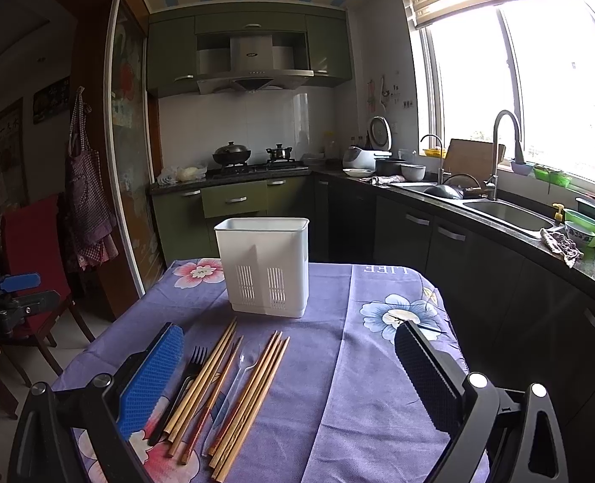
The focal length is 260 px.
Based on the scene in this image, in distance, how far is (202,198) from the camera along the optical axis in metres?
1.733

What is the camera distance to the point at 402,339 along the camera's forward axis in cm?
10.2

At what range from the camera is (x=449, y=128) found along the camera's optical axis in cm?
139.8

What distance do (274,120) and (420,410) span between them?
2514 mm

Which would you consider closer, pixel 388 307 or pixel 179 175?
pixel 388 307

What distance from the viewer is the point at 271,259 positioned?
0.389 metres

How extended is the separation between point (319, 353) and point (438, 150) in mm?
1544

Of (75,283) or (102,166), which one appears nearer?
(102,166)

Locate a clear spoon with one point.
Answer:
(237,377)

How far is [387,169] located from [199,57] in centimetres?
197.6

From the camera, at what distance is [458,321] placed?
29.94 inches

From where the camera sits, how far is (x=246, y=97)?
7.099ft

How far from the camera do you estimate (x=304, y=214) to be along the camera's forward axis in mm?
2099

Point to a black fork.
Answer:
[186, 381]

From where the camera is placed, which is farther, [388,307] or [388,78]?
[388,78]

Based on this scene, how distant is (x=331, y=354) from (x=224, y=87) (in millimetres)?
2320

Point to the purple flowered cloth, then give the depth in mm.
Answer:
[330, 419], 241 mm

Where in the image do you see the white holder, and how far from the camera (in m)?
(264,265), 0.395 m

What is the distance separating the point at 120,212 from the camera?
1.158 meters

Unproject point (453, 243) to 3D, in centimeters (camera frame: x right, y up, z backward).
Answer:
(53.0, -0.2, -76.9)

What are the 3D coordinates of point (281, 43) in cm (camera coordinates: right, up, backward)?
(-13.2, 191.7, -197.6)
